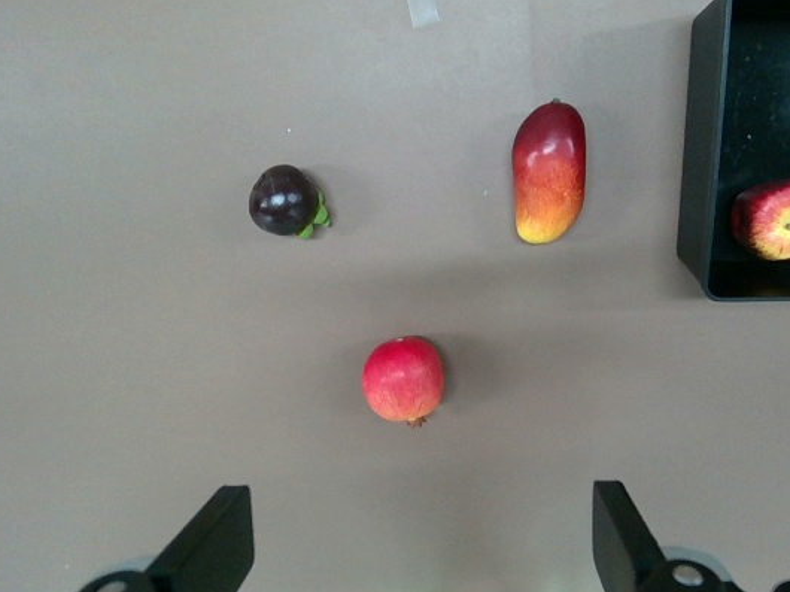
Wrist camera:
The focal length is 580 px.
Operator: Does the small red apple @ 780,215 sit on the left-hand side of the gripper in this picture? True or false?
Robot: False
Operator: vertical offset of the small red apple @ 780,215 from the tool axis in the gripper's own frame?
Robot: Nudge it 0.086 m up.
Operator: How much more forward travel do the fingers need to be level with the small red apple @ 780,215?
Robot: Around 0.320 m to go.
